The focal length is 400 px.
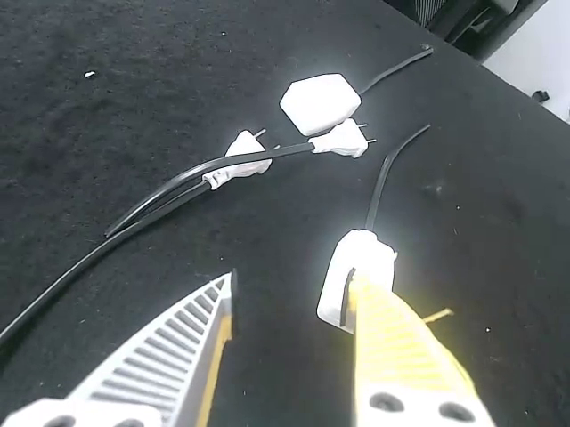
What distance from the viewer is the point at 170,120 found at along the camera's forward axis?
0.720 feet

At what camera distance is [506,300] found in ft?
0.850

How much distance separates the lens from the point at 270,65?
26.5 cm

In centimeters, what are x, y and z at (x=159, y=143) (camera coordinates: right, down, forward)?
(-6.0, -3.3, 21.1)

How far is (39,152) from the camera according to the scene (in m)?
0.187

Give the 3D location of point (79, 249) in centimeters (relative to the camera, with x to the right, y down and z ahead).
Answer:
(-8.4, 1.8, 17.6)

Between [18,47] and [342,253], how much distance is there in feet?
0.639

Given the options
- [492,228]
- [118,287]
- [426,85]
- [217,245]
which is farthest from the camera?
[426,85]

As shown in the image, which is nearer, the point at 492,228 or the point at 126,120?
the point at 126,120

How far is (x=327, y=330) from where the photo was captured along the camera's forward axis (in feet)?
0.664

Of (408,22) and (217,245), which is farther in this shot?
(408,22)

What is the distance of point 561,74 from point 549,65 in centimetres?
3.6

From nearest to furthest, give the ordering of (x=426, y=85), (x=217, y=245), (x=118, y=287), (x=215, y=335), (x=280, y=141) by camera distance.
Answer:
1. (x=215, y=335)
2. (x=118, y=287)
3. (x=217, y=245)
4. (x=280, y=141)
5. (x=426, y=85)

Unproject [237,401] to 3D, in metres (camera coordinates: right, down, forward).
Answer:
(-0.016, 0.083, 0.174)

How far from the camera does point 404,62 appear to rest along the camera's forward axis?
328 mm

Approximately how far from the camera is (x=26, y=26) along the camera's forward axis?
0.212m

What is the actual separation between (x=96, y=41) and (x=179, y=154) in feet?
0.262

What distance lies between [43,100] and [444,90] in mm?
290

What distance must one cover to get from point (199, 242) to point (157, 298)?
0.108ft

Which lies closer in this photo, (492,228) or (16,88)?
(16,88)

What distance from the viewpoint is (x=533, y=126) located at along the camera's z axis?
0.358 metres

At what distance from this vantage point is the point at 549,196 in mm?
322

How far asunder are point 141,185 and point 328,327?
0.117 metres
